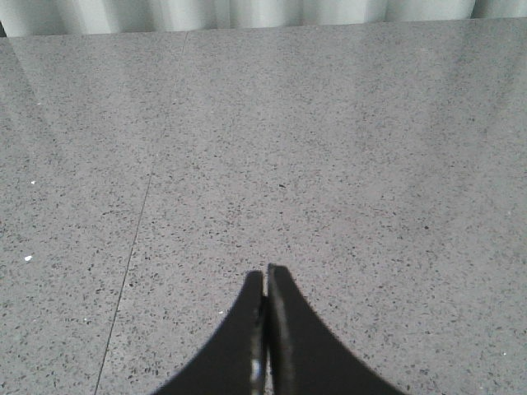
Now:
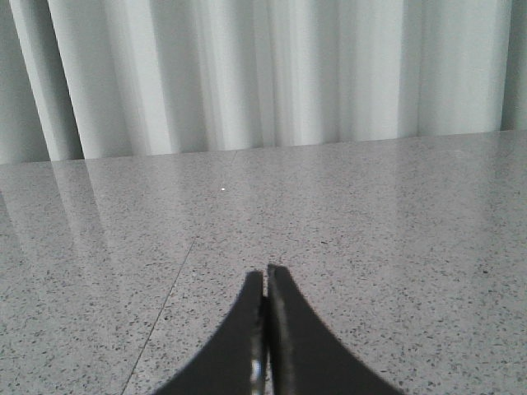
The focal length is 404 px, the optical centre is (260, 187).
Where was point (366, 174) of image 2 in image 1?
[327, 84]
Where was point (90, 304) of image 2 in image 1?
[53, 267]
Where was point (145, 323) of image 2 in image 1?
[111, 291]
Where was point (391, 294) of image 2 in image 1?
[341, 254]
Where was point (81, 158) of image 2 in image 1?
[3, 36]
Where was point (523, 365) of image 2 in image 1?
[442, 336]
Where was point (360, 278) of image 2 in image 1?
[314, 234]
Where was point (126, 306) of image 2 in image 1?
[90, 269]
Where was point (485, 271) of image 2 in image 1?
[426, 227]
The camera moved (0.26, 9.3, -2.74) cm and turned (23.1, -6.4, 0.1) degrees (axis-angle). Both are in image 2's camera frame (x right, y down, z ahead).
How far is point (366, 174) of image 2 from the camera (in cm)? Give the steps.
Same point in image 1: (327, 84)
Lens distortion: small
With the camera's turn undone = (327, 84) rotated by (-23.1, 6.4, -0.1) degrees = (373, 249)
Disparity in y = 249 - 174 = 75 px
Pixels from centre = 249 - 187 = 62 px
Depth = (focal length · move down - pixels from centre · move ahead) / disparity = (404 · 9.3 - 62 · (-2.74)) / 75 = (3757.2 - (-169.88)) / 75 = 3927.08 / 75 = 52.4 cm
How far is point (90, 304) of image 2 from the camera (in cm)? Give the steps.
Same point in image 1: (53, 267)
Lens distortion: small
With the camera's turn undone = (53, 267) rotated by (-23.1, 6.4, -0.1) degrees = (77, 452)
Disparity in y = 452 - 304 = 148 px
Pixels from centre = 452 - 187 = 265 px
Depth = (focal length · move down - pixels from centre · move ahead) / disparity = (404 · 9.3 - 265 · (-2.74)) / 148 = (3757.2 - (-726.1)) / 148 = 4483.3 / 148 = 30.3 cm
